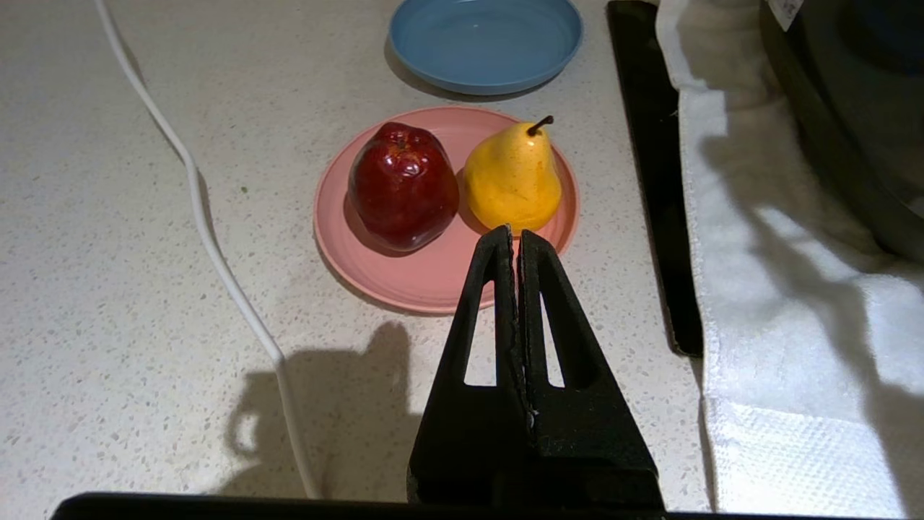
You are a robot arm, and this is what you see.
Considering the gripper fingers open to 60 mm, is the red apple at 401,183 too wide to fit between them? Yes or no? yes
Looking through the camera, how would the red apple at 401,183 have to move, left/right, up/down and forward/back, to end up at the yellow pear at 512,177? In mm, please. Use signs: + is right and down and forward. [+70, -8, +20]
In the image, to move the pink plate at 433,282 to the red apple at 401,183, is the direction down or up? up
